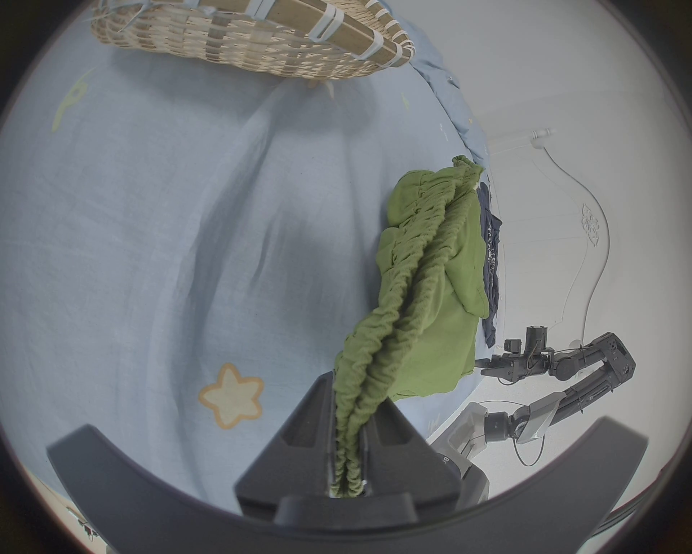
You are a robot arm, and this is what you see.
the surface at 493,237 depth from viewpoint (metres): 0.686
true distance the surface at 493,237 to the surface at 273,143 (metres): 0.914
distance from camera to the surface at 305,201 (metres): 0.118
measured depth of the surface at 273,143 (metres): 0.101
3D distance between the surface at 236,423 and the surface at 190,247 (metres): 0.098
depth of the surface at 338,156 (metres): 0.138
